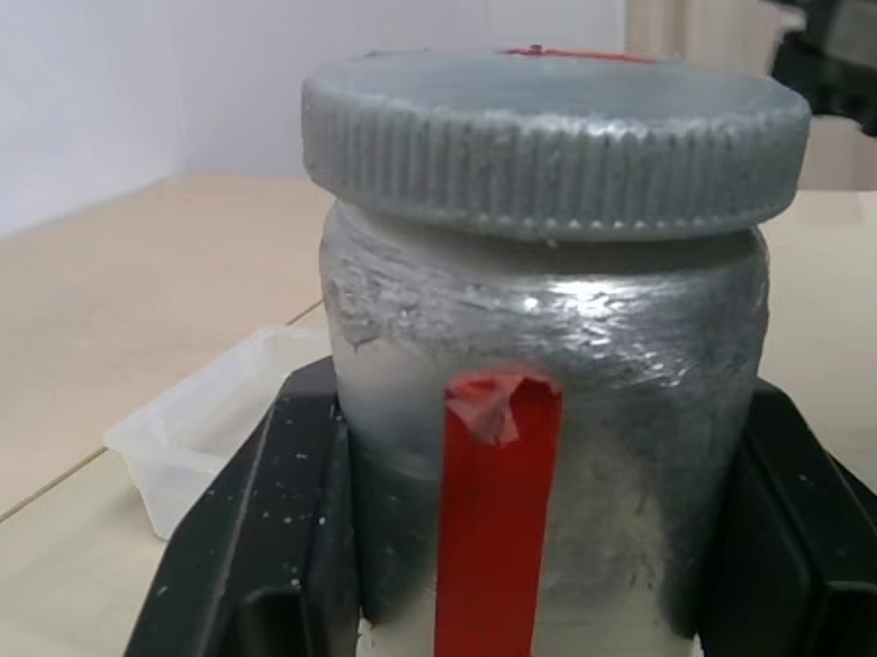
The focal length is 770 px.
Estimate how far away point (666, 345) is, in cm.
6.1
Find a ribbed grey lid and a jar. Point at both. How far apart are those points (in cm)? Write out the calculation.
Ribbed grey lid: pixel (557, 148), depth ~ 5.5 cm
Jar: pixel (543, 218), depth ~ 5.6 cm
Gap in the image plane ~ 0.5 cm
Depth gap = 5.6 - 5.5 = 0.1 cm
Distance = sqrt(gap in the image plane**2 + depth gap**2) = sqrt(0.5**2 + 0.1**2) = 0.5 cm
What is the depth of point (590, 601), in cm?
7.0
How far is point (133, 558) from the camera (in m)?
0.263
